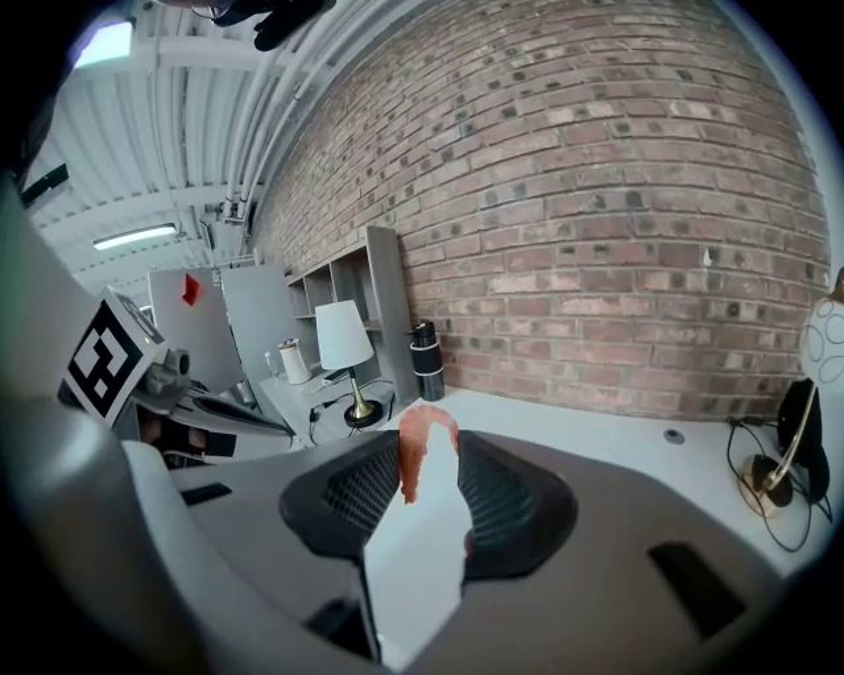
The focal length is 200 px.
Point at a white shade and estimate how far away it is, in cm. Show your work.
Position in the image: (340, 334)
Edge pixels: (336, 304), (349, 367)
Apparent span = √((349 − 336)² + (367 − 304)²) = 64 px
Actual span ≈ 17.4 cm
Distance from the camera = focal length × actual span ÷ apparent span = 200 × 17.4 ÷ 64 = 54.4 cm
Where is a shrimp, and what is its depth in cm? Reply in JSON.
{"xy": [414, 427], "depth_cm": 11.8}
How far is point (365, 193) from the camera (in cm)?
69.6
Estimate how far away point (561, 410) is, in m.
0.469
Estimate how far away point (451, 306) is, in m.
0.617
